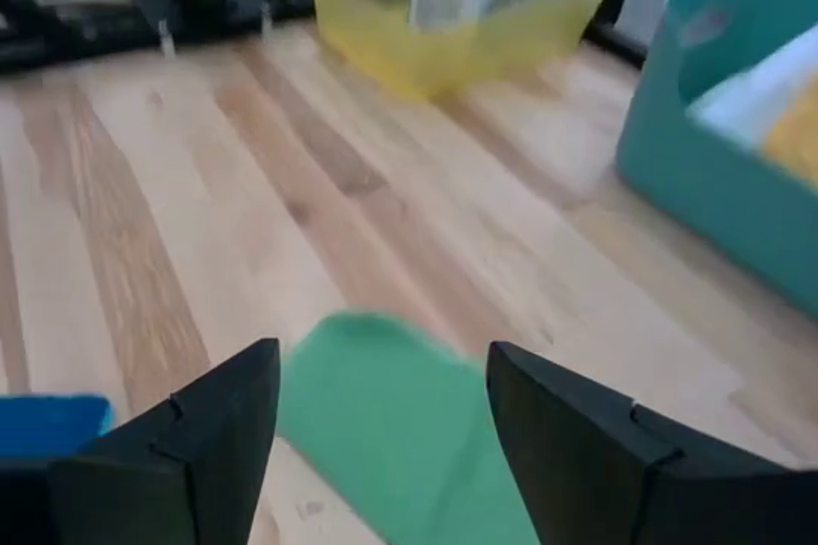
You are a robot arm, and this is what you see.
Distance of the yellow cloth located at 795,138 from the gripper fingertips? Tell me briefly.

Something like 13.6in.

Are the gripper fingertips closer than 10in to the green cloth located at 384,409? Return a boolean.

True

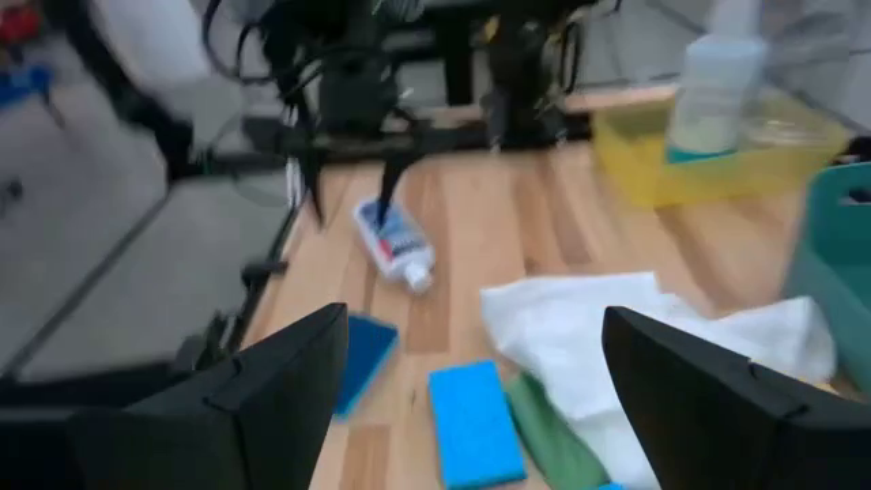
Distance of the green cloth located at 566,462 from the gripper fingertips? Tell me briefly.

Something like 11.6in.

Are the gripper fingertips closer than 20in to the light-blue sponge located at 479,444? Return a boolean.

True

